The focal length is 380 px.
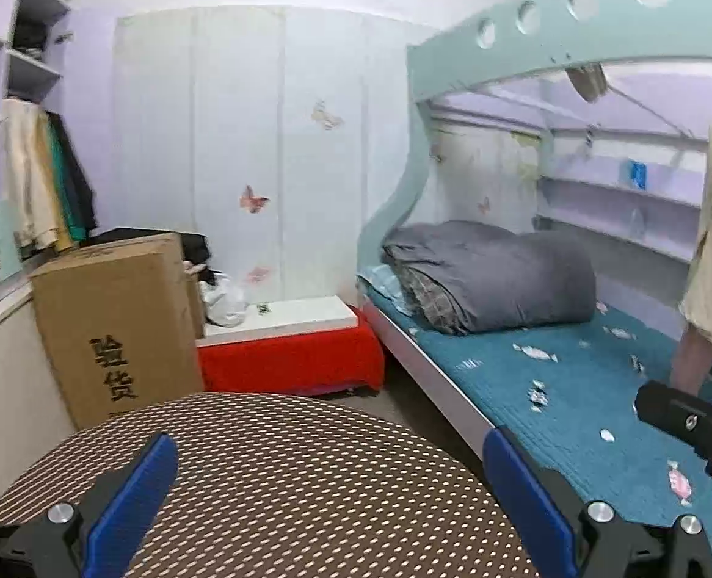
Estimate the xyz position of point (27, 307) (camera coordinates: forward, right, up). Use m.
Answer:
(0.779, -0.946, -0.026)

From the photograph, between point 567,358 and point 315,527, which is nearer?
point 315,527

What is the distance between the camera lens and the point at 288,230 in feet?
5.630

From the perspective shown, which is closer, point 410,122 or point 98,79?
point 98,79

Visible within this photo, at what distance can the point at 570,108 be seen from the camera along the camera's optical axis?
1706 mm

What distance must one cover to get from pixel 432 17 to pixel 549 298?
153.2 cm

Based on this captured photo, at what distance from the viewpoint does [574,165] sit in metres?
1.780

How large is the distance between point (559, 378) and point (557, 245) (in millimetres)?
700

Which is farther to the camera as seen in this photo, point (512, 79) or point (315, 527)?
point (512, 79)

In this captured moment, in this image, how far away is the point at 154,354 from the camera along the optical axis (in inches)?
38.68

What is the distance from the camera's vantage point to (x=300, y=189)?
167.9 centimetres

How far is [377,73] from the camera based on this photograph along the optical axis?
5.266 feet

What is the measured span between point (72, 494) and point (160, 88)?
1632 mm

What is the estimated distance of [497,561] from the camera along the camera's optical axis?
0.808 ft

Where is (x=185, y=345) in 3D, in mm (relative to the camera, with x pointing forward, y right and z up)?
(1074, -530, -168)

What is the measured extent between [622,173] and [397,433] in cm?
177.3

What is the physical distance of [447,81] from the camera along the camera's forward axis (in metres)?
1.365

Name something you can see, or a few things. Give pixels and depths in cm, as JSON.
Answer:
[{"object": "bed", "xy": [540, 408], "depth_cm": 90.6}, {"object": "folded grey duvet", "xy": [497, 276], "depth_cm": 135.8}, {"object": "red box", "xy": [289, 359], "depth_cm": 149.9}, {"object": "cardboard carton", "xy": [118, 334], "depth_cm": 92.0}, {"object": "round brown stool", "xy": [301, 536], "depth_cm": 28.4}]
